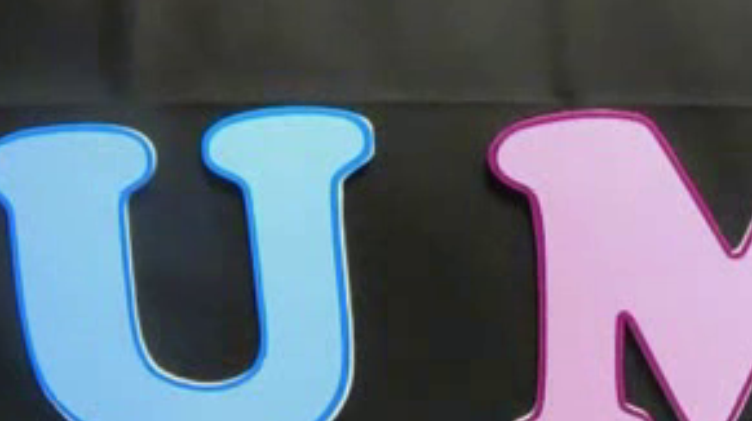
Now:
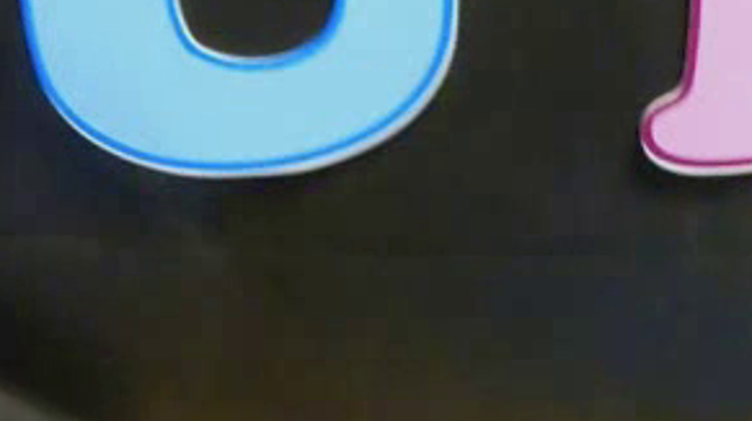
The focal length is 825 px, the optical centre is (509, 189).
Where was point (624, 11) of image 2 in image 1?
[488, 343]
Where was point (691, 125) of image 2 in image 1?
out of view
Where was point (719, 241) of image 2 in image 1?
out of view
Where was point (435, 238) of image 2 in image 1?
out of view
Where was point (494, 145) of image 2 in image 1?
out of view
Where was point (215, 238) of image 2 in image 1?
out of view
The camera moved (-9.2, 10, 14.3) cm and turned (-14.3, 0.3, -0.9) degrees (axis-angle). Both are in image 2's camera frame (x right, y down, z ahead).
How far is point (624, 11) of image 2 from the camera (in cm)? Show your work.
In image 1: (488, 343)
Lens distortion: too large to triangulate
Depth ≈ 48.6 cm
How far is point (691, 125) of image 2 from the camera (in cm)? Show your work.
In image 1: out of view, so can't triangulate
Depth ≈ 50.7 cm
